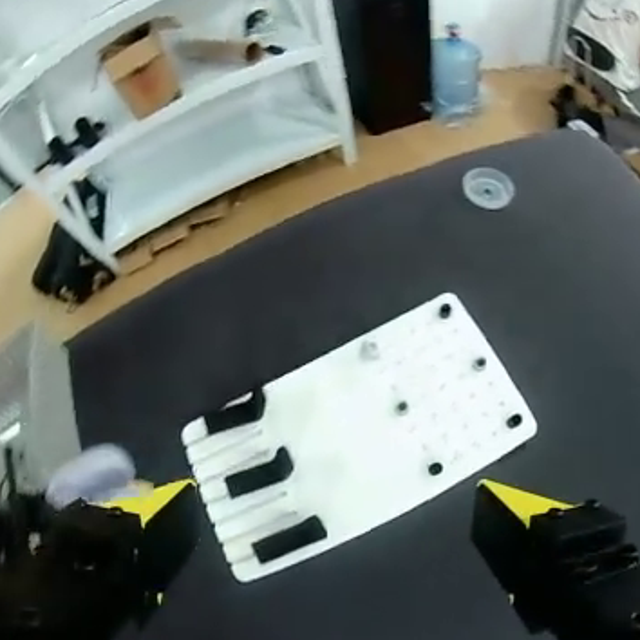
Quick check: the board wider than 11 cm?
yes
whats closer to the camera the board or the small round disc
The board is nearer.
